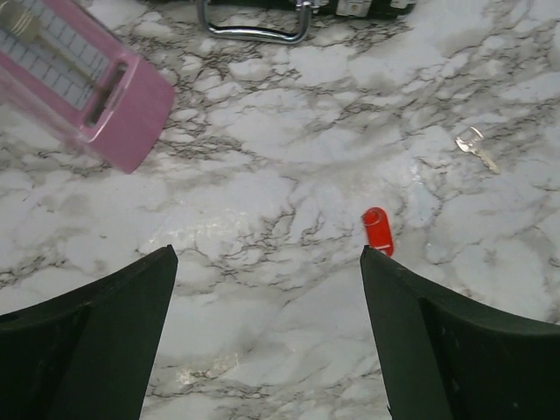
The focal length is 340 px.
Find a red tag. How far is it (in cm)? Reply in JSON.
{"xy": [376, 220], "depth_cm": 31.5}
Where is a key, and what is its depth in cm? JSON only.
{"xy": [469, 140], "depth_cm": 32.7}
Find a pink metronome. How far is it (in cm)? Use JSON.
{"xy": [68, 74], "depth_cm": 22.2}
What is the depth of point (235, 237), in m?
0.312
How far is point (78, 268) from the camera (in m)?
0.305
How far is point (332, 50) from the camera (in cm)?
33.3
